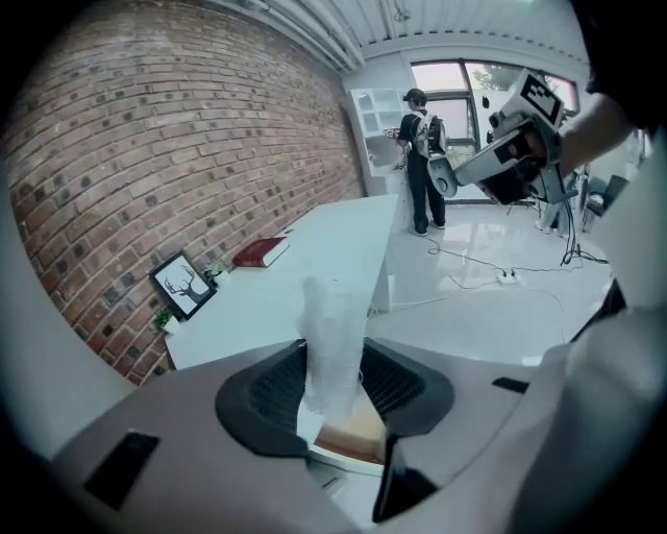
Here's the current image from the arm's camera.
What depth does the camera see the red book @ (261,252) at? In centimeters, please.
Roughly 57 cm.
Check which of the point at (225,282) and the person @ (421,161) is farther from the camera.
The person @ (421,161).
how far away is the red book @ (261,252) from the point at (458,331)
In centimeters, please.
Roughly 121 cm.
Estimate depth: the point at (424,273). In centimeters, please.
Roughly 130 cm.
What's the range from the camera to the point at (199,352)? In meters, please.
Roughly 0.29 m.
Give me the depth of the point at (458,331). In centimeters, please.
Roughly 81 cm.
